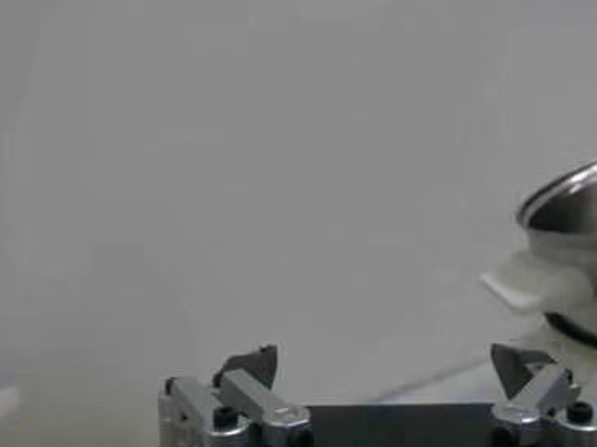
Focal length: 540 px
depth reading for point <425, 93> (inches) = 24.8
lens-to-point <239, 192> distance (inches) = 26.0
point <150, 254> z distance from camera (inches) = 26.8
nearer the camera, point <72, 428> or point <529, 49> = point <529, 49>
point <72, 428> ↔ point <212, 267> distance (inches) = 11.1
point <423, 129> depth value (inches) = 25.0
depth at point <212, 267> (inches) = 26.6
